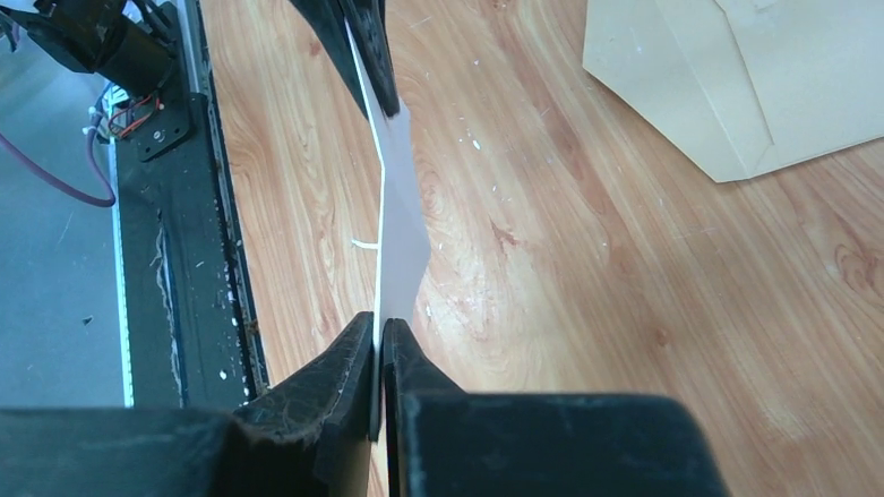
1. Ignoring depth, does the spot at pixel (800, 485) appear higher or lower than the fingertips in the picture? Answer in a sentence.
The spot at pixel (800, 485) is lower in the picture.
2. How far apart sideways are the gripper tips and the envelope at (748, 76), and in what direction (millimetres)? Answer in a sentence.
The horizontal offset in the image from the tool tip to the envelope at (748, 76) is 214 mm right.
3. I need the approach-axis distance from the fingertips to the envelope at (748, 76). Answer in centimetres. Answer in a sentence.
Looking down the gripper's axis, the fingertips are behind the envelope at (748, 76) by 19.1 cm.
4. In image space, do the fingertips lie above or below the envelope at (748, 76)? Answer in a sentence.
The fingertips appear below the envelope at (748, 76) in the picture.
